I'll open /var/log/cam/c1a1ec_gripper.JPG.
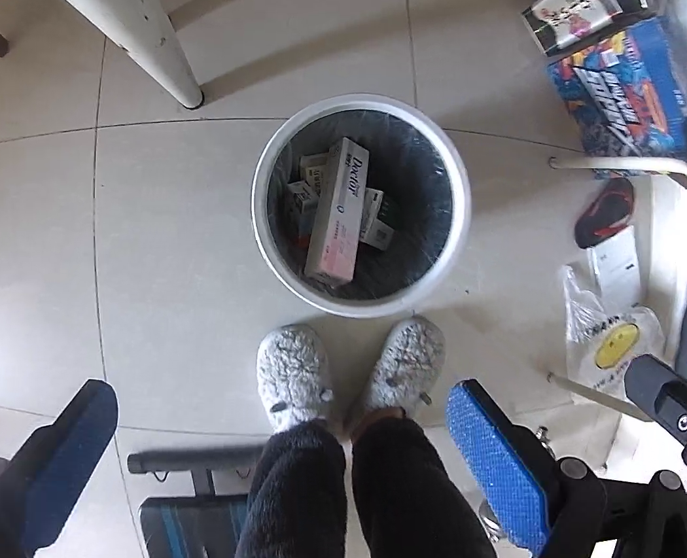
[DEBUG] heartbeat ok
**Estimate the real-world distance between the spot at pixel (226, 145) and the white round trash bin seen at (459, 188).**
About 15.9 in

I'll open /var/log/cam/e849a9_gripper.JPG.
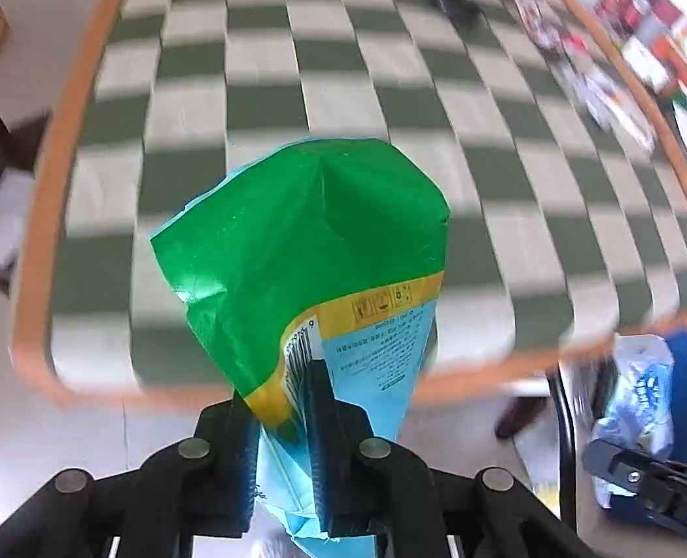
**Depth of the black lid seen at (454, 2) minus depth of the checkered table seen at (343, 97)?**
About 4.0 in

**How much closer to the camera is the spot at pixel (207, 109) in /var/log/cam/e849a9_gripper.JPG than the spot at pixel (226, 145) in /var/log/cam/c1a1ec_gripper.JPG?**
12.2 in

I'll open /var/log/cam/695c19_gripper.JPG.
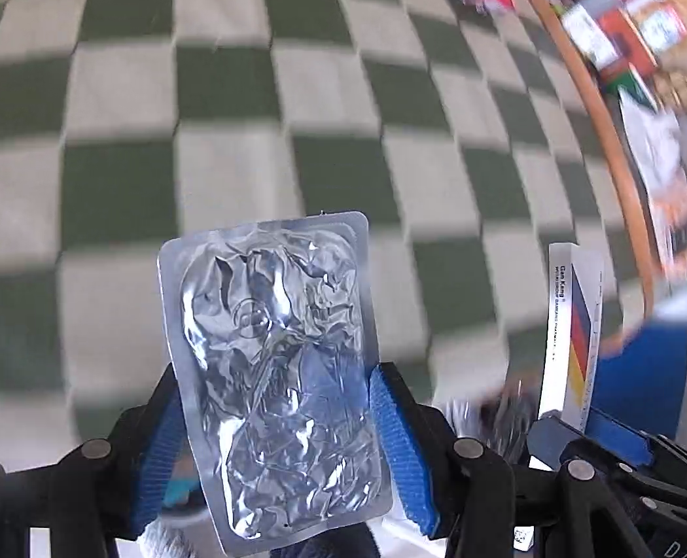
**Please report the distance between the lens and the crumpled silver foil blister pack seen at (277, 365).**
About 4.5 in

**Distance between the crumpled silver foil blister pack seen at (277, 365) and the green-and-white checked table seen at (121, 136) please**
About 7.5 in

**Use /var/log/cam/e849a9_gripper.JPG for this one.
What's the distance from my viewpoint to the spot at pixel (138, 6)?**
About 14.6 in

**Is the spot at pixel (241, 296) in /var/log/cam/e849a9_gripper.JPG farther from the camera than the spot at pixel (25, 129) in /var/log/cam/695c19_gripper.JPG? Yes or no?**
No

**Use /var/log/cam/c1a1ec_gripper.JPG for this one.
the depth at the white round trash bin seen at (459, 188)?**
About 17.6 in

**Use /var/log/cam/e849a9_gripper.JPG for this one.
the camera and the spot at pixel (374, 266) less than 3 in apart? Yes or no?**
No

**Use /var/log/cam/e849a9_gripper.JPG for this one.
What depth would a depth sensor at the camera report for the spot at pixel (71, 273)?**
About 9.9 in

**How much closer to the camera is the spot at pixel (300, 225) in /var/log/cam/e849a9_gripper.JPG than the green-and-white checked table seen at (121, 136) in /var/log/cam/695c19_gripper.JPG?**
4.6 in

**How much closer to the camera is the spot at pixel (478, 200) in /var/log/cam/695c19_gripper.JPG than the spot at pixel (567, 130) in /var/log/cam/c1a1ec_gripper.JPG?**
16.9 in

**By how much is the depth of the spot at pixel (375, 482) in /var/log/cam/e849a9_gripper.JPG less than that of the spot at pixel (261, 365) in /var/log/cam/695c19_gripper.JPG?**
1.7 in

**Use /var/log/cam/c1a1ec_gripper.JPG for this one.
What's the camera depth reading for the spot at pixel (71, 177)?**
About 23.3 in

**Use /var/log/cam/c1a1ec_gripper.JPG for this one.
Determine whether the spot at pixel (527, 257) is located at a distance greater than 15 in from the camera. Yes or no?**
Yes

